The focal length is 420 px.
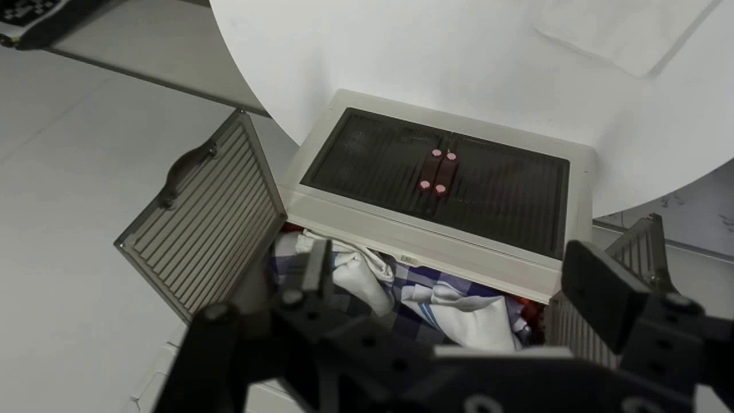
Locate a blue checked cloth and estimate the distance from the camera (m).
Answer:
(416, 281), 0.613 m

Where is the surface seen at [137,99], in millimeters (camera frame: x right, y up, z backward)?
(-644, 304, -1183)

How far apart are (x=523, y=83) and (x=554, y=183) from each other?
0.162 meters

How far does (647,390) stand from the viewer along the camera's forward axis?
0.076m

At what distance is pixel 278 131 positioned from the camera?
1.096m

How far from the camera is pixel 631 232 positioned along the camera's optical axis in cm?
41.4

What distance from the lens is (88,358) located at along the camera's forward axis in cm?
75.8

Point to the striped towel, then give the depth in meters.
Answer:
(467, 316), 0.532 meters

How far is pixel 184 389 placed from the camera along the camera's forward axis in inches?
3.20

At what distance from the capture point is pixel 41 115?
3.727ft

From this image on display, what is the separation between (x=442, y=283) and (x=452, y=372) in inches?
20.64

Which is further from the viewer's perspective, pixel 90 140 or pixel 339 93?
pixel 90 140

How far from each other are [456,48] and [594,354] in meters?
0.463

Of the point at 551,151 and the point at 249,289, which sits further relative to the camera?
the point at 551,151

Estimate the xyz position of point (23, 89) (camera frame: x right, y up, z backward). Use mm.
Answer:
(-978, 338, -1199)

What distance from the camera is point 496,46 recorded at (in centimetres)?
62.2

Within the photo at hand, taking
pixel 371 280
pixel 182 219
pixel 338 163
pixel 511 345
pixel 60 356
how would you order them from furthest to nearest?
pixel 60 356 > pixel 338 163 > pixel 371 280 > pixel 511 345 > pixel 182 219

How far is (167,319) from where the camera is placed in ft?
2.645

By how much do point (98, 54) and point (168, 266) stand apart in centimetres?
122.6
